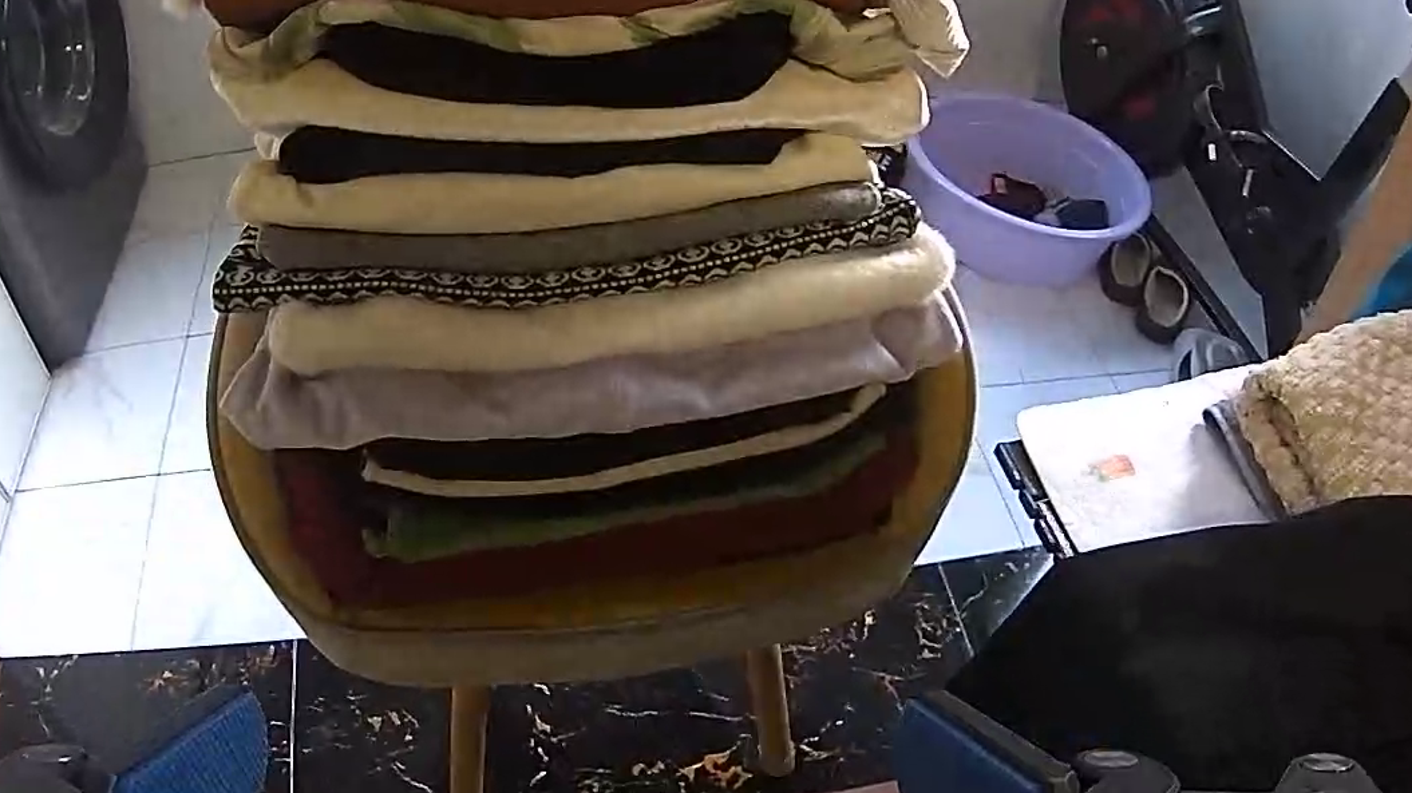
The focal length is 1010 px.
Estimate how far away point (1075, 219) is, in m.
1.524
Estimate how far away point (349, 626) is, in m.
0.654
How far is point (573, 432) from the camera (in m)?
0.607
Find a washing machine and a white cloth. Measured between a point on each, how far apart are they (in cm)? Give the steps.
Washing machine: at (6, 8), depth ~ 113.4 cm
White cloth: at (838, 286), depth ~ 59.3 cm
Difference in the image plane ~ 109.9 cm
Depth difference = 113.4 - 59.3 = 54.1 cm
Straight-line distance = sqrt(difference in the image plane**2 + depth difference**2) = sqrt(109.9**2 + 54.1**2) = 122.5 cm
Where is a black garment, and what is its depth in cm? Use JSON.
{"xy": [734, 56], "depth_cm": 54.6}
